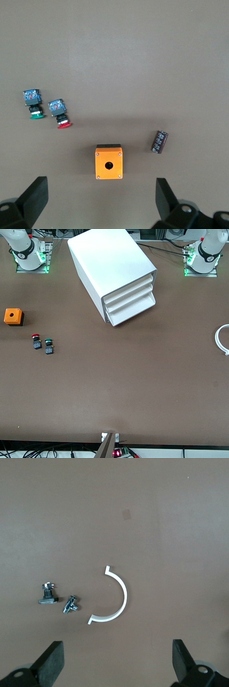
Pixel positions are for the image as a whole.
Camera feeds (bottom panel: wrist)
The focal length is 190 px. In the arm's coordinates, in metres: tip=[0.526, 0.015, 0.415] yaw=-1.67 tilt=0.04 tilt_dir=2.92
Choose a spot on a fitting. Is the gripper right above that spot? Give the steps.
Fitting: at (70, 604)
Where the gripper would land: (128, 576)
Gap right in the picture ≈ -0.181 m
Gap up in the picture ≈ -0.081 m
Picture right, in the arm's axes = (cos(yaw), sin(yaw)) = (cos(-1.67), sin(-1.67)) = (-0.099, -0.995)
Picture up, in the arm's axes = (-sin(yaw), cos(yaw)) = (0.995, -0.099)
Move = gap right · picture right + gap up · picture up = -0.181 · (-0.099, -0.995) + (-0.081) · (0.995, -0.099) = (-0.063, 0.188) m
Target = tip + move = (0.526, 0.015) + (-0.063, 0.188) = (0.463, 0.203) m
Distance to move = √((-0.063)² + 0.188²) = 0.198 m
Lined up (within 0.02 m)? 0.198 ≥ 0.02, so no
